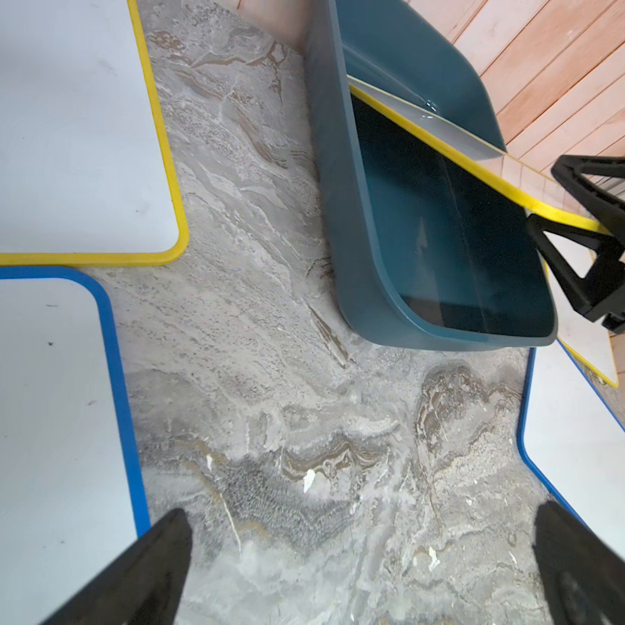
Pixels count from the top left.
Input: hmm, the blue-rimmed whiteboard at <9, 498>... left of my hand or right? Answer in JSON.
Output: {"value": "left"}
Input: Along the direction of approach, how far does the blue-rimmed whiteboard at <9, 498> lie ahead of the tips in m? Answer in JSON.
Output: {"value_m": 0.034}
